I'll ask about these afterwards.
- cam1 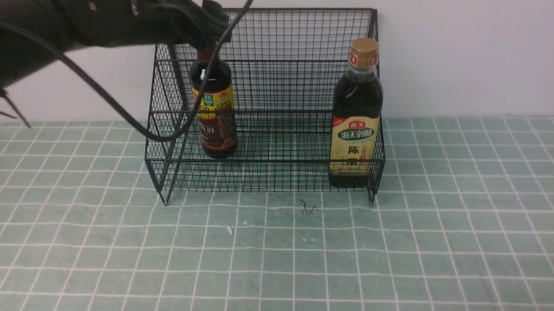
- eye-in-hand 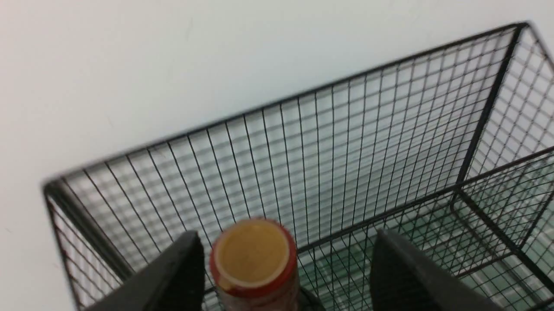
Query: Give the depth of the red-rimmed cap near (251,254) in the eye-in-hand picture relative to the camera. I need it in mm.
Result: 143 mm.
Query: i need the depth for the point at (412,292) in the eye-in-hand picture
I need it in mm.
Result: 87 mm.
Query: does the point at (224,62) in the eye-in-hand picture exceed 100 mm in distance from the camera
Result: Yes.
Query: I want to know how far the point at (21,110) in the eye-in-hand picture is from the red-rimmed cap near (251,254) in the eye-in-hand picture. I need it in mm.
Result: 147 mm.
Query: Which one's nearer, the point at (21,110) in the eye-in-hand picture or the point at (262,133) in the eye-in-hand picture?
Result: The point at (21,110) in the eye-in-hand picture.
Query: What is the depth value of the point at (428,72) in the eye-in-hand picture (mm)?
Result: 301 mm.
